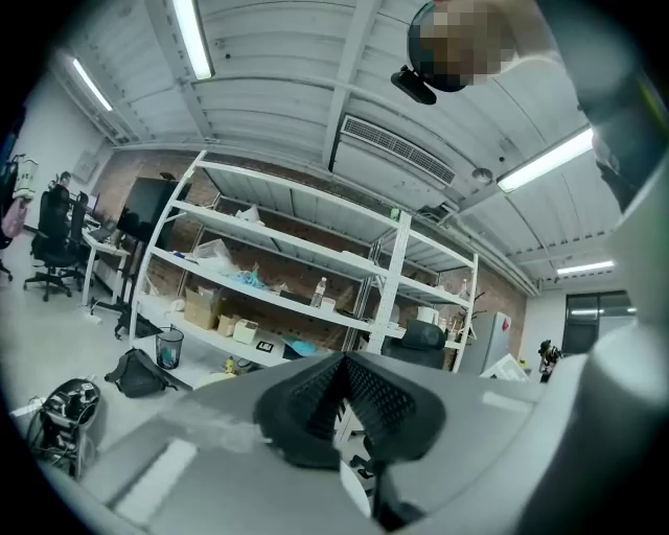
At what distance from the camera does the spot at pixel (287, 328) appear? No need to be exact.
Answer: 149 cm.
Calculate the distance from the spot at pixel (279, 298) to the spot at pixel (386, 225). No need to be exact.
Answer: 98 cm.
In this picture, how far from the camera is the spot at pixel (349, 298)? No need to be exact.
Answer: 164 cm.
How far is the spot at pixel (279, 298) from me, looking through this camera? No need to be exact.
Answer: 95 cm.
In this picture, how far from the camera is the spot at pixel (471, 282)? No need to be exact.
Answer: 126 cm.
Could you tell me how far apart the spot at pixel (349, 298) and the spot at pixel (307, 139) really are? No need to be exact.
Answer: 194 cm.
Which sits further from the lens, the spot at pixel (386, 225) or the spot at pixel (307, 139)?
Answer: The spot at pixel (307, 139).
